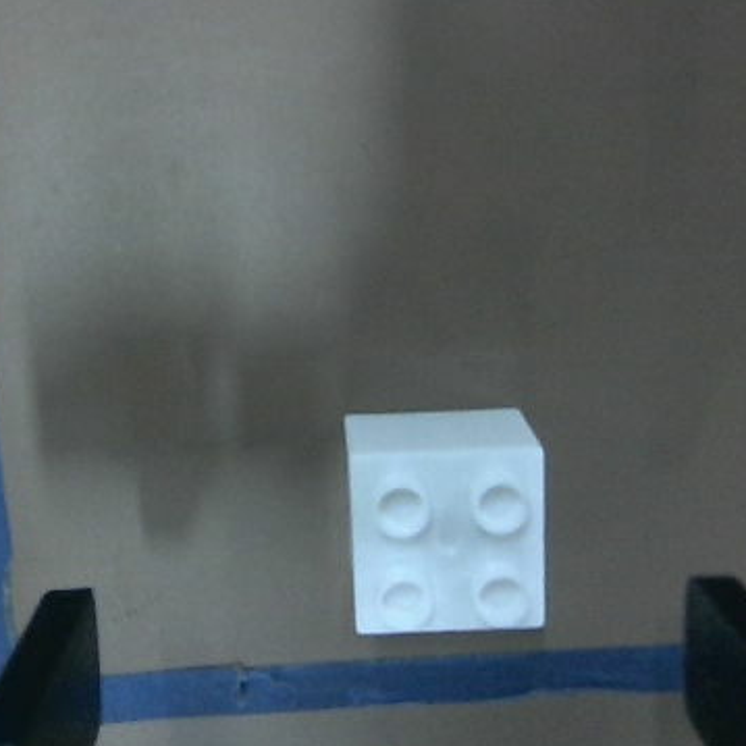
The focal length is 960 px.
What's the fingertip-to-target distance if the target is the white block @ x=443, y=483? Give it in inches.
0.9
